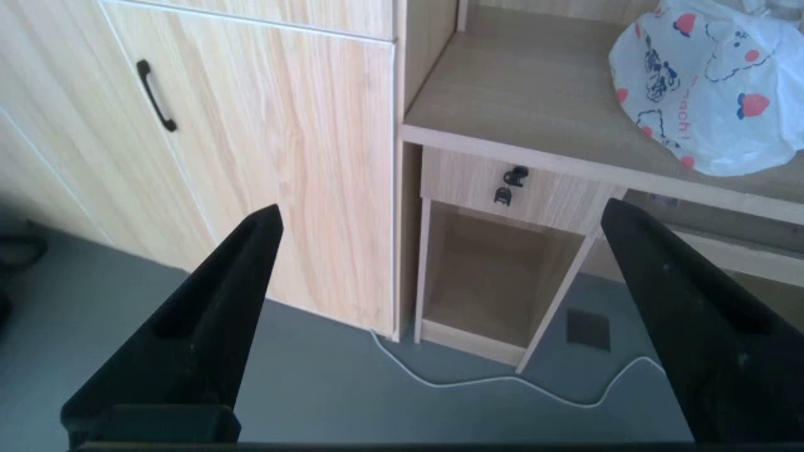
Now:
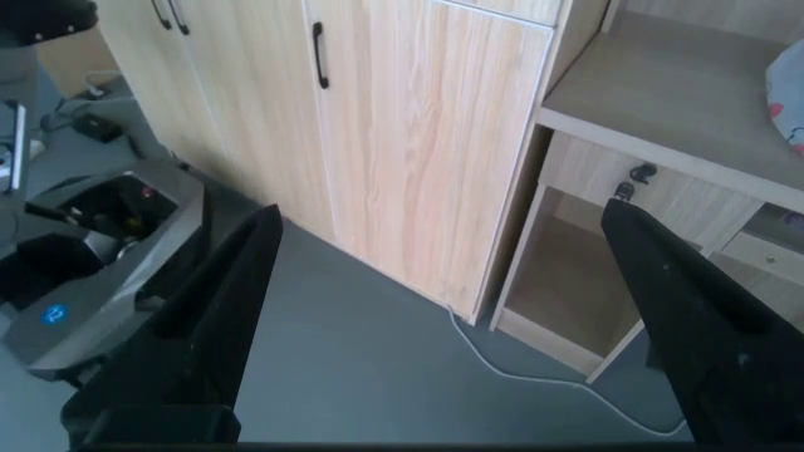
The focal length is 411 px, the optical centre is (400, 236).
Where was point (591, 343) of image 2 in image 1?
[511, 337]
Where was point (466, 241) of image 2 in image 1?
[367, 265]
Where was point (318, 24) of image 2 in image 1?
[143, 62]
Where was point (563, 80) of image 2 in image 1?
[423, 90]
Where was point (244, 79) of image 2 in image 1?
[80, 131]
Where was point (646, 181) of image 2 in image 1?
[520, 184]
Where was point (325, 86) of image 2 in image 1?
[173, 128]
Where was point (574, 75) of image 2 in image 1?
[434, 83]
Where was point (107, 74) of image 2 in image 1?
out of view
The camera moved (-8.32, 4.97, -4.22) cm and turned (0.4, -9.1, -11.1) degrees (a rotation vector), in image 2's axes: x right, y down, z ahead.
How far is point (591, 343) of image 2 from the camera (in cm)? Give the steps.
Same point in image 1: (511, 337)
Lens distortion: small
With the camera's turn undone = (511, 337) rotated by (-0.4, 9.1, 11.1) degrees = (561, 373)
Disparity in x = 561 - 591 = -30 px
Pixels from centre = 561 - 400 = 161 px
Depth = (focal length · move right - pixels from centre · move ahead) / disparity = (411 · (-8.32) - 161 · (-4.22)) / (-30) = (-3419.52 - (-679.42)) / (-30) = -2740.1 / (-30) = 91.3 cm
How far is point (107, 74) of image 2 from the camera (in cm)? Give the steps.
Same point in image 1: out of view, so can't triangulate
Depth ≈ 153.4 cm
